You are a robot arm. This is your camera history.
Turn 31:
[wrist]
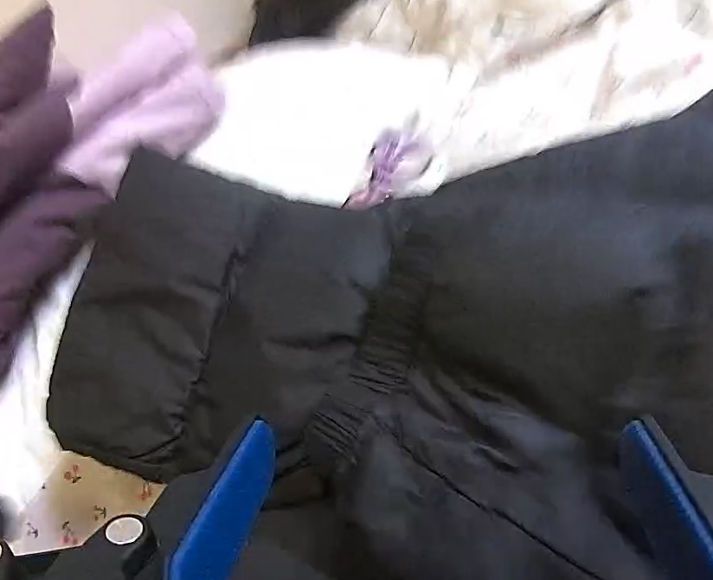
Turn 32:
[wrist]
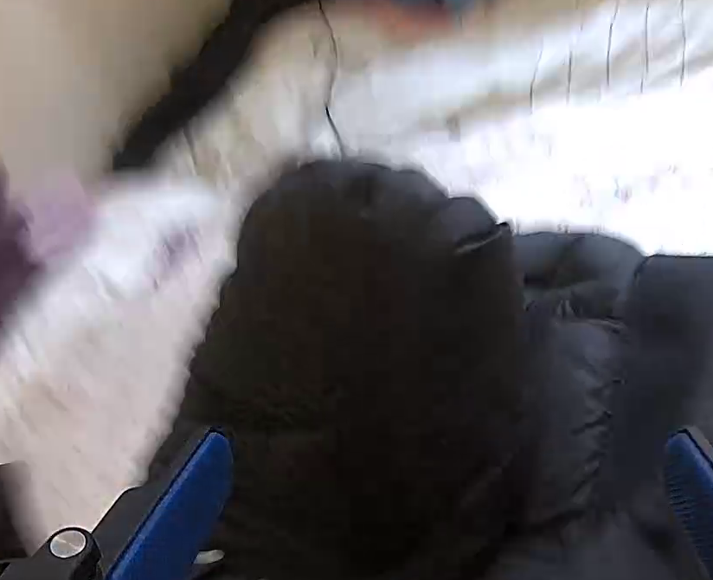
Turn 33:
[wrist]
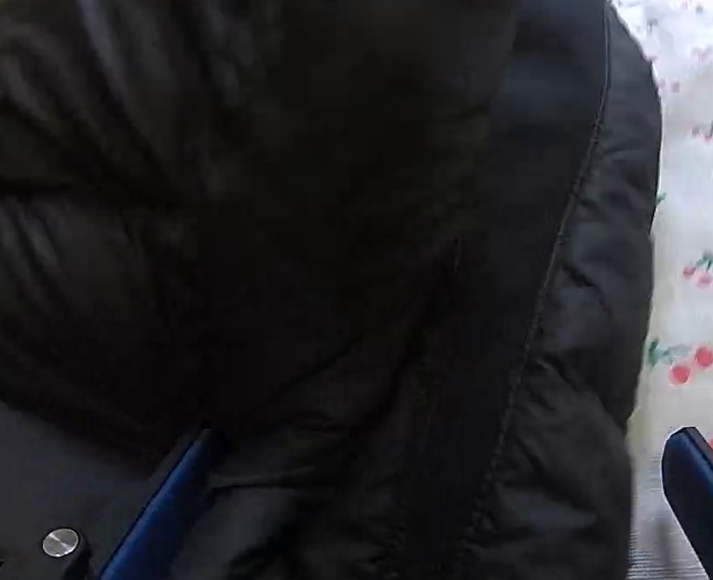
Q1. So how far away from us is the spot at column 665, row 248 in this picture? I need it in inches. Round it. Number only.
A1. 6

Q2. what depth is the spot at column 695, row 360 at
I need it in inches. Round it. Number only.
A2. 5

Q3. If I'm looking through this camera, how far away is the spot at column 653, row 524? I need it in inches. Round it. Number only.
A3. 4

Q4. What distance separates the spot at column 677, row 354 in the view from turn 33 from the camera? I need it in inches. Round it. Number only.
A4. 5

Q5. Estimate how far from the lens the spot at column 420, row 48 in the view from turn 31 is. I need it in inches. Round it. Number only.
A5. 20

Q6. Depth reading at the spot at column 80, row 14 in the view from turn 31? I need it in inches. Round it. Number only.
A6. 24

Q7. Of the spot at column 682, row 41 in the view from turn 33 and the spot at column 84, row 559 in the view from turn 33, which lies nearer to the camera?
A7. spot at column 84, row 559 in the view from turn 33

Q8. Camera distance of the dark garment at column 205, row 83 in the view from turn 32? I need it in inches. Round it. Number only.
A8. 41

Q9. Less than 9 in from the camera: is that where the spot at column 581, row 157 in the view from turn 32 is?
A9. Nope.

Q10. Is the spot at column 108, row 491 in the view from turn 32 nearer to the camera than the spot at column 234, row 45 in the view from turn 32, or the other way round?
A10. spot at column 108, row 491 in the view from turn 32

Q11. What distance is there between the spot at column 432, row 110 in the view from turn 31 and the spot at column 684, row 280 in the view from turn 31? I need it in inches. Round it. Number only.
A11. 12

